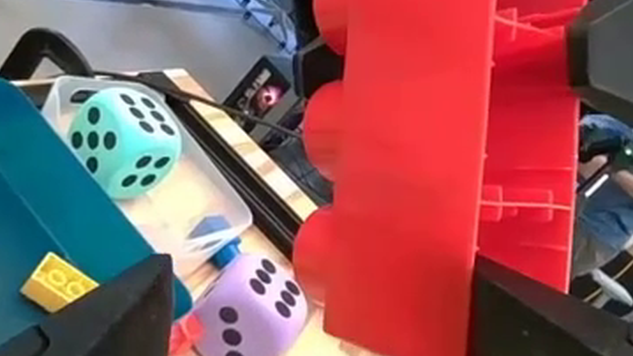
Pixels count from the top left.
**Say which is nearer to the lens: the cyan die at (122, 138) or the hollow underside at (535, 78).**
hollow underside

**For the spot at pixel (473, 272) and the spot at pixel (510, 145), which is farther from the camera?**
spot at pixel (510, 145)

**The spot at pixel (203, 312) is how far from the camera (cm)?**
47.6

